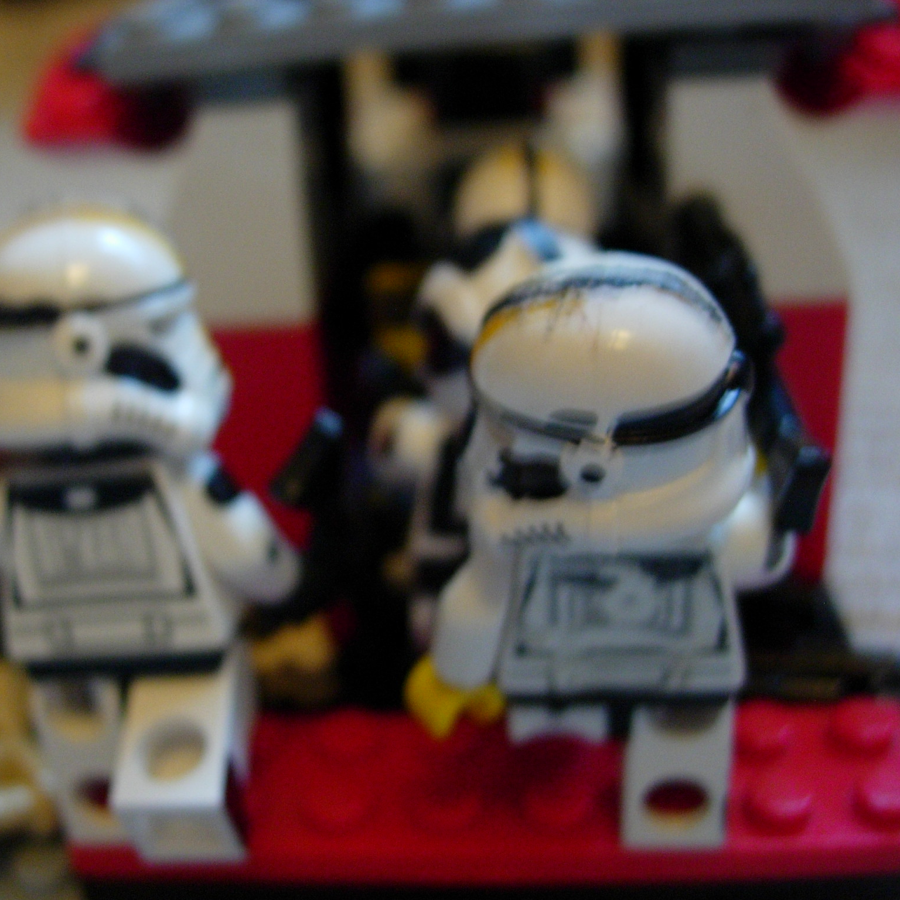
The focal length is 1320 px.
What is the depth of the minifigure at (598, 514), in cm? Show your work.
Endpoints: (726, 317), (627, 847)
Actual size ≈ 3.5 cm
Size in pixels = √((726 − 627)² + (847 − 317)²) = 539 px
Distance = focal length × actual size ÷ size in pixels = 1320 × 3.5 ÷ 539 = 8.6 cm
